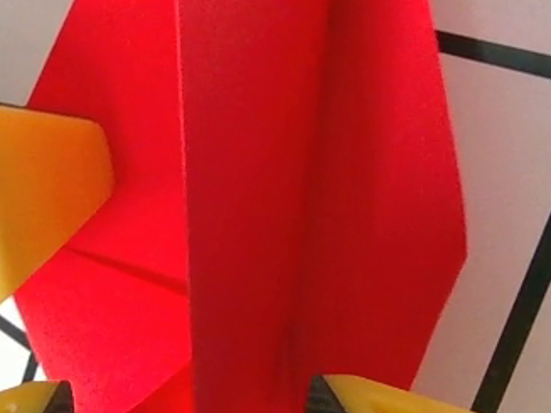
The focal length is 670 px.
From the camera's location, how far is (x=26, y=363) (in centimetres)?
17.1

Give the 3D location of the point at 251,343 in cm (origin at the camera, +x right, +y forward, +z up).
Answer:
(-0.4, 11.2, -2.2)

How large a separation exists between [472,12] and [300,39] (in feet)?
0.116

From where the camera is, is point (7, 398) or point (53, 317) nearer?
point (7, 398)

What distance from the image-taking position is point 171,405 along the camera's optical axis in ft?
0.435

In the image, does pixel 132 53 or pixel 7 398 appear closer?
pixel 7 398

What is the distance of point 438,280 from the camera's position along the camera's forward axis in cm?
12.1

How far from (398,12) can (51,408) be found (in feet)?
0.286

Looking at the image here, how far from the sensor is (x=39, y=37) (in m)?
0.173

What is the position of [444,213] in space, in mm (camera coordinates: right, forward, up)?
(29, 121, -1)

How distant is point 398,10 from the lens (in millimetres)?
121

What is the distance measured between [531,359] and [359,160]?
0.145ft

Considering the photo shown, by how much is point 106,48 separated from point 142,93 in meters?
0.012

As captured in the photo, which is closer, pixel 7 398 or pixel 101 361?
pixel 7 398

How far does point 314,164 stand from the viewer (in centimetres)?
12.4

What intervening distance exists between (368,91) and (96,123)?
0.052 metres

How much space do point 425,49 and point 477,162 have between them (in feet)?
0.074

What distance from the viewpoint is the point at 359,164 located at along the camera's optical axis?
122mm

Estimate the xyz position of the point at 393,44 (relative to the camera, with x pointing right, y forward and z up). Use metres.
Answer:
(0.021, 0.120, 0.029)

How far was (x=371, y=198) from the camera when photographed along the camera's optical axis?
0.121 meters

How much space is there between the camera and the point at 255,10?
102 mm
